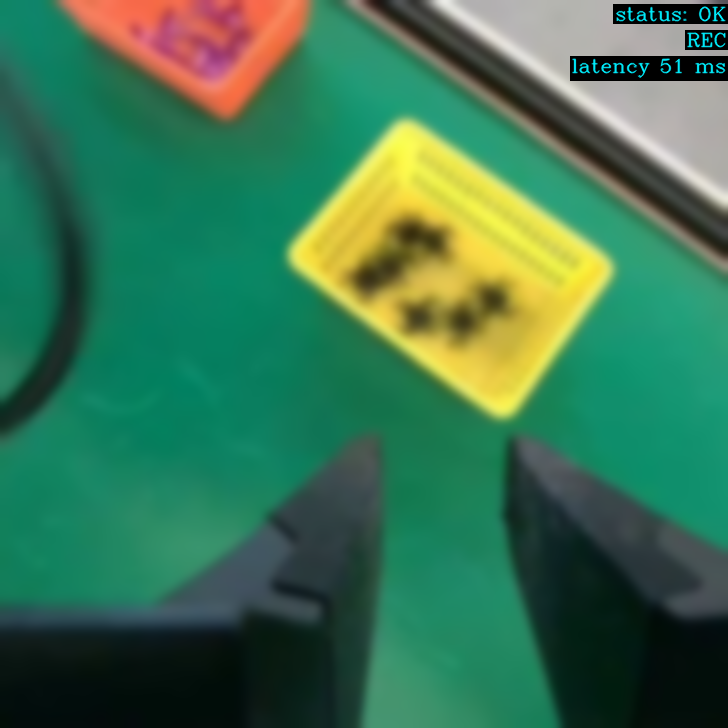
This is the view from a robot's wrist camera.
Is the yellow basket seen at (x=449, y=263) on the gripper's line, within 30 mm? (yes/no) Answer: no
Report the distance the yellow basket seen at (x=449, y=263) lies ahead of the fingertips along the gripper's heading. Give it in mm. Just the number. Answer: 324
